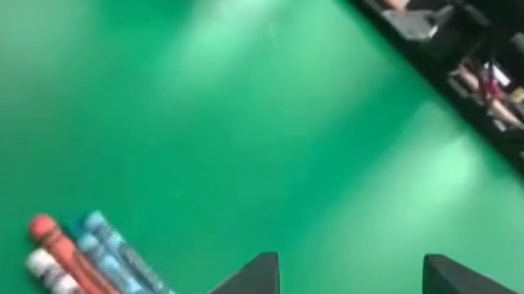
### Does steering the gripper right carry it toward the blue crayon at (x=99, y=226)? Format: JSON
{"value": false}

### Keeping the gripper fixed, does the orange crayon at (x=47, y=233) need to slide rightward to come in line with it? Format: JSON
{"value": true}

